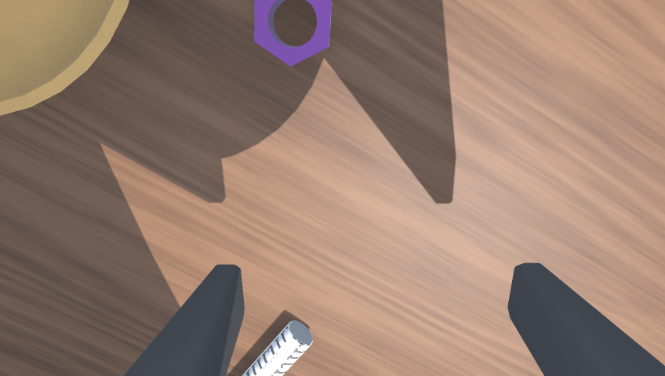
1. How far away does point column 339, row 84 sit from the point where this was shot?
It's 125 millimeters away.
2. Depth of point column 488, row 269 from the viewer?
Roughly 145 millimeters.
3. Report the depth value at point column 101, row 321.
That's 154 millimeters.
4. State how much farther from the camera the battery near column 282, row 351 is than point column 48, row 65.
My estimate is 35 millimeters.
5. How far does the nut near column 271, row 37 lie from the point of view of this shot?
About 112 millimeters.
